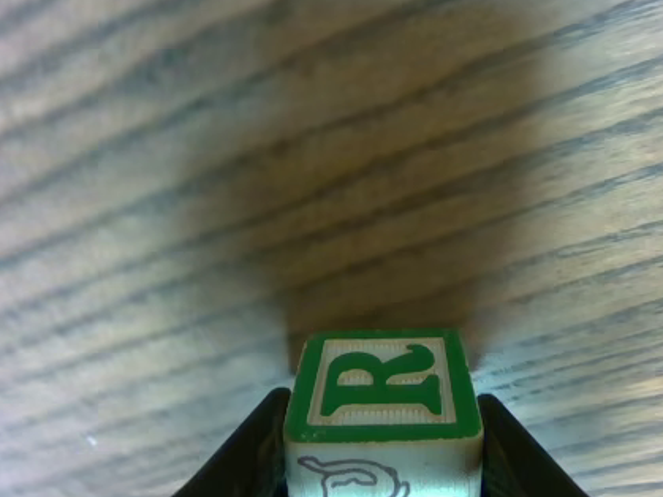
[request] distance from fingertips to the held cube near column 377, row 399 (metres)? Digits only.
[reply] 0.02
